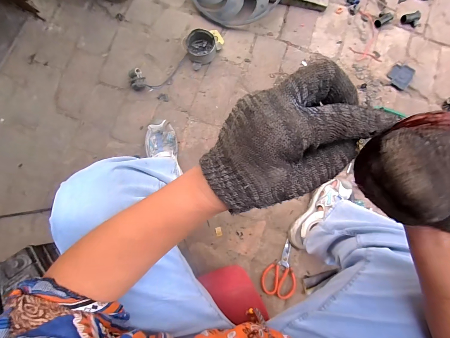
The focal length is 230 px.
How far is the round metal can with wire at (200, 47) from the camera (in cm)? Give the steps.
Endpoints: (200, 28), (200, 66)
Real span ≈ 13.3 cm
Span in pixels = 66 − 28 = 38 px
Distance from the camera = focal length × real span / span in pixels = 230 × 13.3 / 38 = 80.5 cm
